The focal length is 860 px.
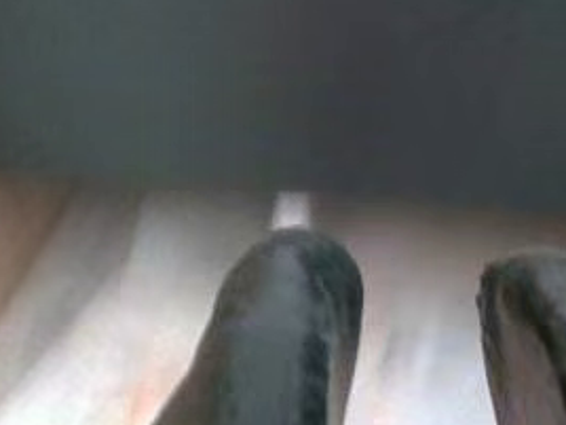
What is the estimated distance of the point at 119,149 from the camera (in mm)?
938

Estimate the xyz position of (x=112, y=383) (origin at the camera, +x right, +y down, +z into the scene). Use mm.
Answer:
(-210, 213, 1078)

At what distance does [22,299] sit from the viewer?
116.1 cm

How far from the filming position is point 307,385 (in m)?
0.065

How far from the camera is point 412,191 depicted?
0.894 meters

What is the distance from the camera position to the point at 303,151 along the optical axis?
89.3 centimetres

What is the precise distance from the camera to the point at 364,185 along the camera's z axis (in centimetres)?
90.3

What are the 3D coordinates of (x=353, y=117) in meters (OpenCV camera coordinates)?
(0.071, -0.094, 0.858)

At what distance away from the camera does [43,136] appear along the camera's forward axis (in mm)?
948

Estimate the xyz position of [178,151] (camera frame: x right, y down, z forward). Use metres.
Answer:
(-0.108, -0.063, 0.924)

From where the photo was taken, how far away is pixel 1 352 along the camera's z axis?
111.8 centimetres

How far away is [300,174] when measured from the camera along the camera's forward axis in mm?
911
